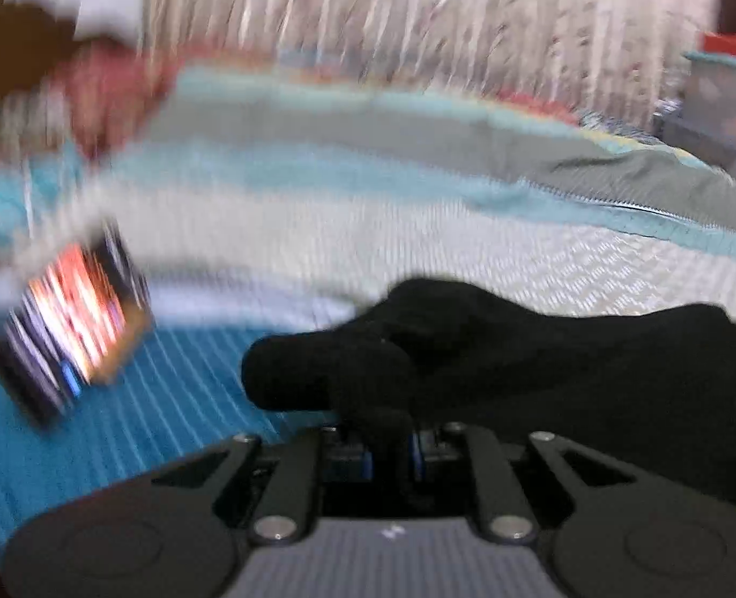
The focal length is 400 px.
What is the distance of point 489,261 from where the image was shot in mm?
385

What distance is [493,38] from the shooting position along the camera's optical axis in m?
1.12

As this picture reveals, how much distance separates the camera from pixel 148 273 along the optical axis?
0.32 meters

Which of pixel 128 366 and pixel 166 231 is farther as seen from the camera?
pixel 166 231

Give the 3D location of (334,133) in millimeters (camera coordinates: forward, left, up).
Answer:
(650, 61, 287)

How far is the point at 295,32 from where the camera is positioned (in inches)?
45.50

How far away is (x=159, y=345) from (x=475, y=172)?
53.4 cm

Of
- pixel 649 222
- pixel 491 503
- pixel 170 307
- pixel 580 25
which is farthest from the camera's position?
pixel 580 25

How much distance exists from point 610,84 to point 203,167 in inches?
55.29

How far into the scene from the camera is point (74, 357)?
0.669 ft

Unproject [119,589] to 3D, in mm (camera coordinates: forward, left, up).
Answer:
(38, 37, -41)

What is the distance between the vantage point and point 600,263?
406 millimetres

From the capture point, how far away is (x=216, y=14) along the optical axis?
1.11 m

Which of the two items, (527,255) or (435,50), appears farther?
(435,50)

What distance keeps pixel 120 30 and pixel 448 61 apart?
3.842 feet

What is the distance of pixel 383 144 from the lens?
631 millimetres

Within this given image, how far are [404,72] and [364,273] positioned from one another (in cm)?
103.6

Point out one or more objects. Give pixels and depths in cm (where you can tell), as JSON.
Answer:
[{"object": "pants", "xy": [571, 365]}, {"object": "lit screen", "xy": [69, 322], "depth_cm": 20.7}, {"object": "storage box", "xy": [726, 107]}]
